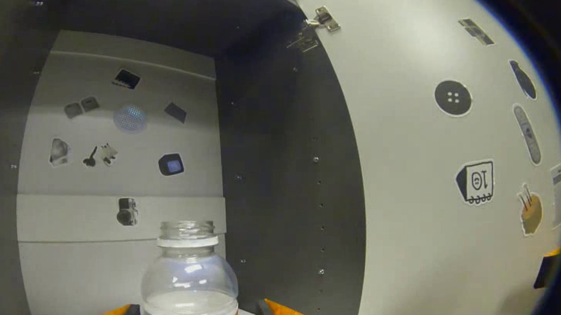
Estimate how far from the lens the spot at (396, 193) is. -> Roughly 23.4cm.
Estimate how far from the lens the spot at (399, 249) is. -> Roughly 21.7cm.
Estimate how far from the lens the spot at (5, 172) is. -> Roughly 13.6cm.
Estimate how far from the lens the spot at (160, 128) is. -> Roughly 37.1cm.
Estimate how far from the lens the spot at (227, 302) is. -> Roughly 11.7cm.
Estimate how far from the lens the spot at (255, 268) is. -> Roughly 35.0cm.
